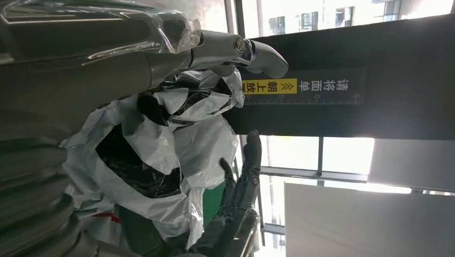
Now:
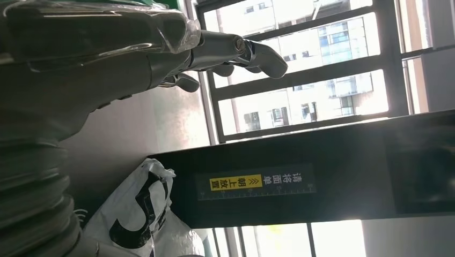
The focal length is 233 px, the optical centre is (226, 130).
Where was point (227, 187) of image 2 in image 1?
[254, 92]
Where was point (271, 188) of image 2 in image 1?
[308, 95]
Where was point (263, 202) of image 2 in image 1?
[295, 111]
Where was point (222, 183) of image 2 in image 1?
[249, 86]
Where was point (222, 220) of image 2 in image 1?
[247, 127]
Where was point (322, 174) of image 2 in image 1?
[376, 82]
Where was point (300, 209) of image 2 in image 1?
[340, 122]
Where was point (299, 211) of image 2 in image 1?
[338, 124]
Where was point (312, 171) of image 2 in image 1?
[363, 78]
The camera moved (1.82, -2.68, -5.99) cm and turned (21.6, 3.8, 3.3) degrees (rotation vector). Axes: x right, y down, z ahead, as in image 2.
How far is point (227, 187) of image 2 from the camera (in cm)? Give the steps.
Match in image 1: (254, 92)
Lens distortion: small
With the camera's turn undone = (254, 92) rotated by (-21.6, -3.8, -3.3) degrees = (239, 180)
Disparity in x = 239 - 227 = 12 px
Pixels from centre = 239 - 226 = 13 px
Depth = (focal length × move right - pixels from centre × move ahead) / disparity = (233 × 1.82 - 13 × (-5.99)) / 12 = (424.06 - (-77.87)) / 12 = 501.93 / 12 = 41.8 cm
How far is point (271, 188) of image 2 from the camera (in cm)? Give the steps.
Match in image 1: (308, 95)
Lens distortion: small
With the camera's turn undone = (308, 95) rotated by (-21.6, -3.8, -3.3) degrees = (292, 180)
Disparity in x = 292 - 271 = 21 px
Pixels from centre = 292 - 226 = 66 px
Depth = (focal length × move right - pixels from centre × move ahead) / disparity = (233 × 1.82 - 66 × (-5.99)) / 21 = (424.06 - (-395.34)) / 21 = 819.4 / 21 = 39.0 cm
